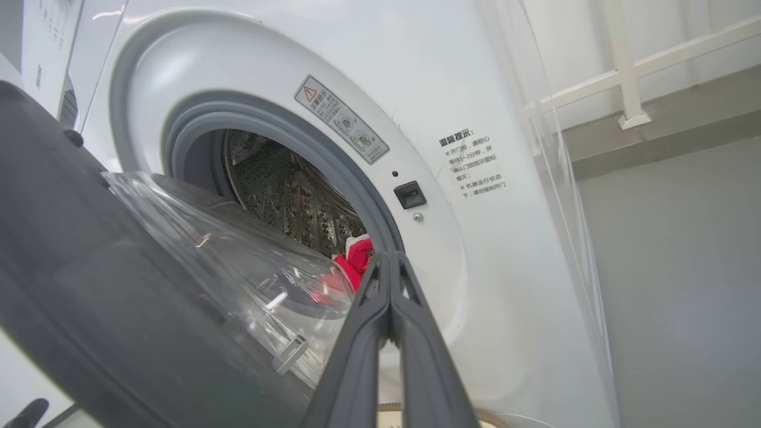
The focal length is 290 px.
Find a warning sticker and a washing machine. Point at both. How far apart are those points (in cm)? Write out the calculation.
Warning sticker: at (313, 96), depth ~ 21.8 cm
Washing machine: at (339, 110), depth ~ 21.7 cm
Difference in the image plane ~ 2.4 cm
Depth difference = 21.8 - 21.7 = 0.1 cm
Total distance = sqrt(difference in the image plane**2 + depth difference**2) = sqrt(2.4**2 + 0.1**2) = 2.4 cm
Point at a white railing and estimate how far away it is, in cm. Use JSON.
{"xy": [632, 69], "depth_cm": 78.3}
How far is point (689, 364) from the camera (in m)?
0.414
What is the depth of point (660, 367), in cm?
43.2
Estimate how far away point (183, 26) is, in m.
0.218
